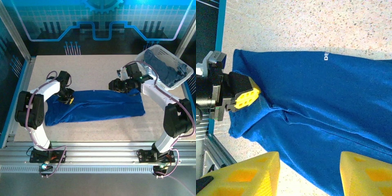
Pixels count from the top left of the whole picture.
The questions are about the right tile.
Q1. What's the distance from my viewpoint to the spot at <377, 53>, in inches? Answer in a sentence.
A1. It's about 8.0 inches away.

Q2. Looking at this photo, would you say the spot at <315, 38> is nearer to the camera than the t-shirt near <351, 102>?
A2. No.

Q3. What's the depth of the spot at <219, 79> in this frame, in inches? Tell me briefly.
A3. Looks like 10.6 inches.

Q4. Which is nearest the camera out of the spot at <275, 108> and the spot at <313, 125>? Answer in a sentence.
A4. The spot at <313, 125> is closer.

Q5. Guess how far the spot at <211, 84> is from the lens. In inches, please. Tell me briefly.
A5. 11.1 inches or so.

